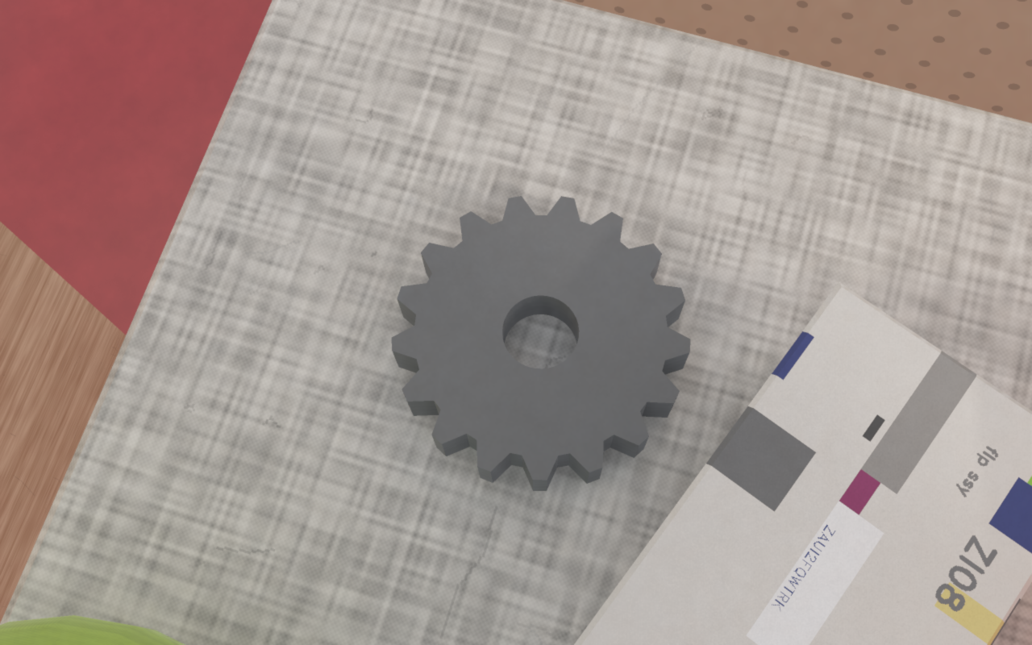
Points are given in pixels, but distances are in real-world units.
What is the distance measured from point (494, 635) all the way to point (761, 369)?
0.214 ft

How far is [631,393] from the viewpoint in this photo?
0.196 m

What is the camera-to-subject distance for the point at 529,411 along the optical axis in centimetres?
19.6

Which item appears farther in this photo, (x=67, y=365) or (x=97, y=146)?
(x=97, y=146)

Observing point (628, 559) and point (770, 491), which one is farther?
point (628, 559)

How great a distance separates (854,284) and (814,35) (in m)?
0.298

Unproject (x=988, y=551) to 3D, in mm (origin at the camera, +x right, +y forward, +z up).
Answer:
(64, 159, -31)

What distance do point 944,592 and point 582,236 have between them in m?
0.083

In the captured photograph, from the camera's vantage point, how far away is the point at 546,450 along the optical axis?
0.194 meters

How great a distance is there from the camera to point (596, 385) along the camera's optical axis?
197mm

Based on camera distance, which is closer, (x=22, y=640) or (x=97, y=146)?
(x=22, y=640)

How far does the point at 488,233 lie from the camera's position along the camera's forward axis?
20.6cm

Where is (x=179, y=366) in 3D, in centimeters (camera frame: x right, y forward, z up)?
(-6.0, 21.0, -0.8)

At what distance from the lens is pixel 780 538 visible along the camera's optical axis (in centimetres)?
16.0

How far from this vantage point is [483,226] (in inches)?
8.12

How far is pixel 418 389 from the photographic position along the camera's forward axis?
7.76 inches
